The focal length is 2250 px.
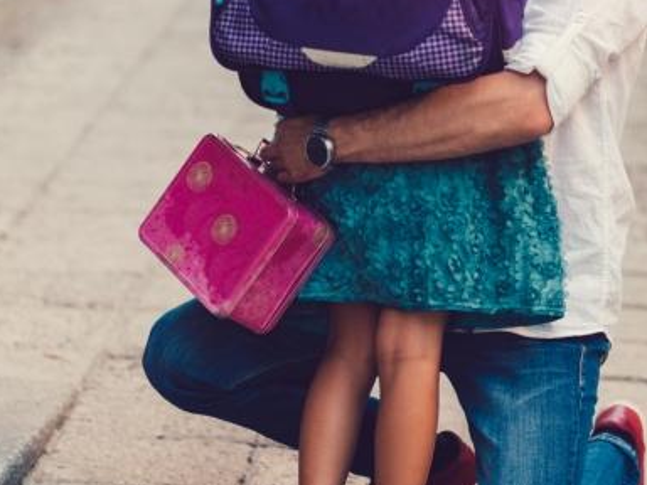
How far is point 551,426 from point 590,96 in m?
0.61

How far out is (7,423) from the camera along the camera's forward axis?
4.93 metres

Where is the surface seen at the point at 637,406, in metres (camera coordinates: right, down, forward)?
(0.76, 0.40, 5.47)

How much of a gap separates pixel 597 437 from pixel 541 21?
0.91 metres

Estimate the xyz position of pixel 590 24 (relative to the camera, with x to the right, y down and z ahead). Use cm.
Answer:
(47, -38, 392)

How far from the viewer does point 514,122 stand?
3826 mm

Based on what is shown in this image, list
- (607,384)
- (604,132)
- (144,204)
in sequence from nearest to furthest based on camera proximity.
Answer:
(604,132) → (607,384) → (144,204)

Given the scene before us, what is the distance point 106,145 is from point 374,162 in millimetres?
3678

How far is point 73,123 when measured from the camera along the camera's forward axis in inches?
305

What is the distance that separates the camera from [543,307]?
396 centimetres

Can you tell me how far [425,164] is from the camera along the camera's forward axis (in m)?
3.92

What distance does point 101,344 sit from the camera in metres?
5.67

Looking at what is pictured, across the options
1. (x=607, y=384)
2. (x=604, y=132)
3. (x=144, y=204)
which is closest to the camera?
(x=604, y=132)

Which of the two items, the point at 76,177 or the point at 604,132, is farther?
the point at 76,177

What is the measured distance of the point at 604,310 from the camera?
13.6 feet

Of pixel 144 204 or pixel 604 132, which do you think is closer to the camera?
pixel 604 132

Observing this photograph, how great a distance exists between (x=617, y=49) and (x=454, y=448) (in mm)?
950

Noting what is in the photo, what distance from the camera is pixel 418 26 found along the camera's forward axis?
3.68m

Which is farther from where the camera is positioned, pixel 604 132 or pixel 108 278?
pixel 108 278

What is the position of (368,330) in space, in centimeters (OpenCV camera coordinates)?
(8, 16, 414)

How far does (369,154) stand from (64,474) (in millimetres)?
1371

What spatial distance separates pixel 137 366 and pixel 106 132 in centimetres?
222

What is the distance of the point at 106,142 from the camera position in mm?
7527
